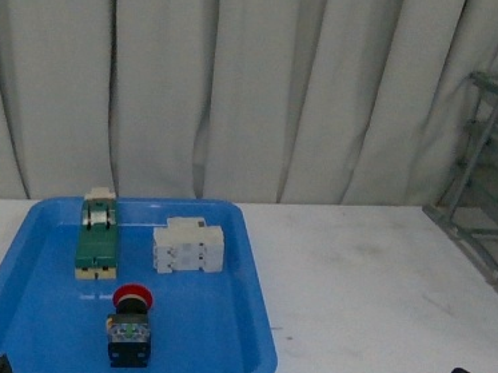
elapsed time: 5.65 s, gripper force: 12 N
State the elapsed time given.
5.65 s
How far are the tips of the gripper jaws from the blue tray at (26, 324) (centimetres)? Number only.
44.9
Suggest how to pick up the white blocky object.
Grip it gently by opposite sides.
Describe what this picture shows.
A blue tray holding a green and cream object, a white blocky object and a black object with a red round top sits on a white surface in front of a pale grey curtain.
